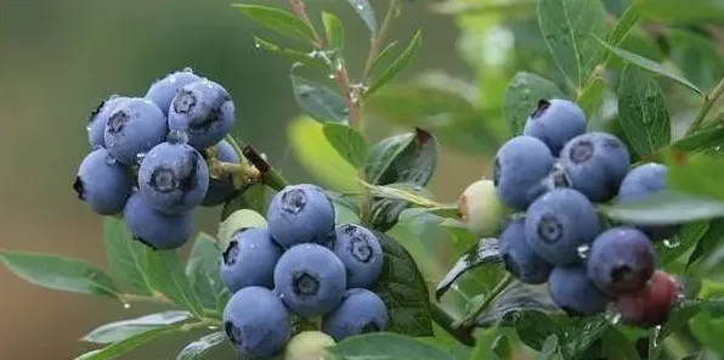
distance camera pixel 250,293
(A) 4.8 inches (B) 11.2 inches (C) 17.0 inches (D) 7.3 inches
(C)
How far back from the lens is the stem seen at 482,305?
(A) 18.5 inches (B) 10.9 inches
(A)
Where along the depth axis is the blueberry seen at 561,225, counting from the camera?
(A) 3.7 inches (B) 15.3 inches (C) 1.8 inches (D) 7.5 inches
(B)
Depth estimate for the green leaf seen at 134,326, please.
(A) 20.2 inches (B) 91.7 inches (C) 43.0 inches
(A)
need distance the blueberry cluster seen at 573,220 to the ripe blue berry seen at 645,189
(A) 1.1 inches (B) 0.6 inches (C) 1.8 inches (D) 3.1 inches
(B)
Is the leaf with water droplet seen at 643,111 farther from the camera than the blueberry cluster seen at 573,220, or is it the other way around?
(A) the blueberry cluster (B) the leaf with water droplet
(B)
